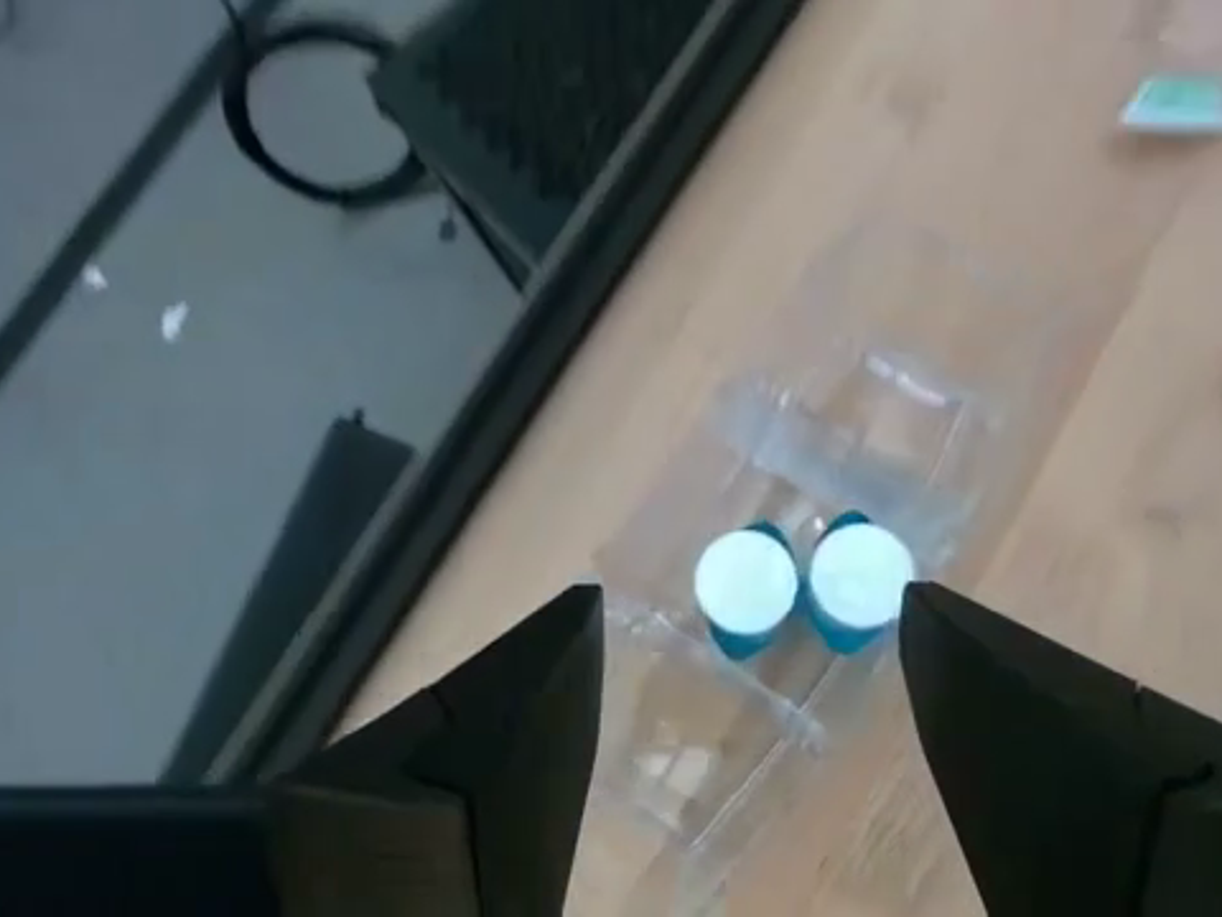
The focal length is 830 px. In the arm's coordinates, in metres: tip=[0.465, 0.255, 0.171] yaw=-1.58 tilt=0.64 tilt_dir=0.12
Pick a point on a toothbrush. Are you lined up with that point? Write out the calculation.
Toothbrush: pixel (1182, 103)
Going straight down, the gripper lands at: (752, 650)
Error right in the picture ≈ 0.153 m
Error up in the picture ≈ 0.188 m
Picture right, in the arm's axes = (cos(yaw), sin(yaw)) = (cos(-1.58), sin(-1.58)) = (-0.009, -1.000)
Picture up, in the arm's axes = (-sin(yaw), cos(yaw)) = (1.000, -0.009)
Move = error right × picture right + error up × picture up = 0.153 × (-0.009, -1.000) + 0.188 × (1.000, -0.009) = (0.187, -0.155) m
New position = tip + move = (0.465, 0.255) + (0.187, -0.155) = (0.652, 0.100) m
Distance to move = √(0.187² + (-0.155)²) = 0.243 m
Lined up (within 0.02 m)? 0.243 ≥ 0.02, so no
